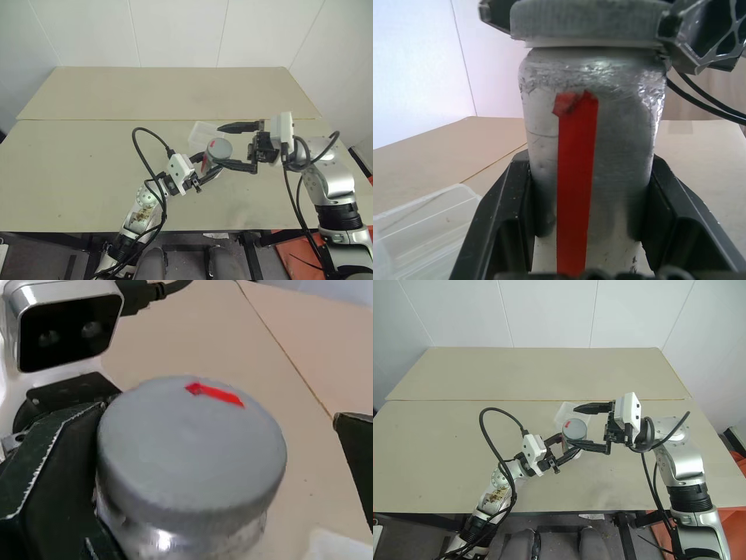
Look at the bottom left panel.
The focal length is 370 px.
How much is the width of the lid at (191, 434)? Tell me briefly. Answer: Close to 1.8 in.
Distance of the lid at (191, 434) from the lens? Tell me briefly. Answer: Its depth is about 3.4 in.
